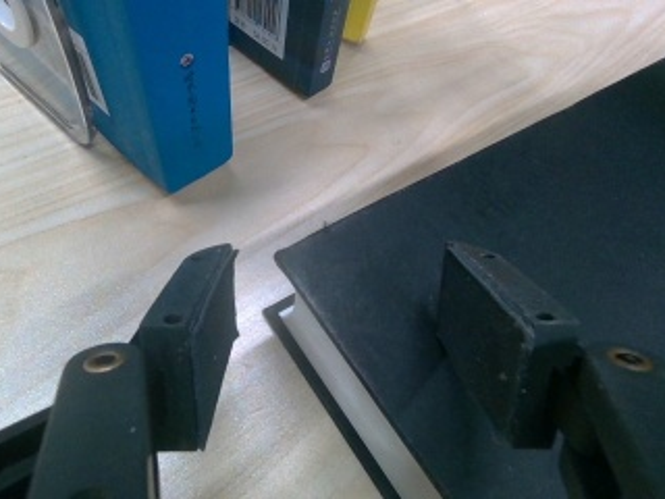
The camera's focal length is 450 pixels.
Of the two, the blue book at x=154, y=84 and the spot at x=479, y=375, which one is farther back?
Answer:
The blue book at x=154, y=84
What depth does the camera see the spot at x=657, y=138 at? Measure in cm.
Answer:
17.2 cm
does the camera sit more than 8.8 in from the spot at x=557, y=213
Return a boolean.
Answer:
False
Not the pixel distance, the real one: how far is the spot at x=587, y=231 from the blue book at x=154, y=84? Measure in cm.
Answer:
13.1 cm
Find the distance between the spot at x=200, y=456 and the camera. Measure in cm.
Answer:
12.0 cm
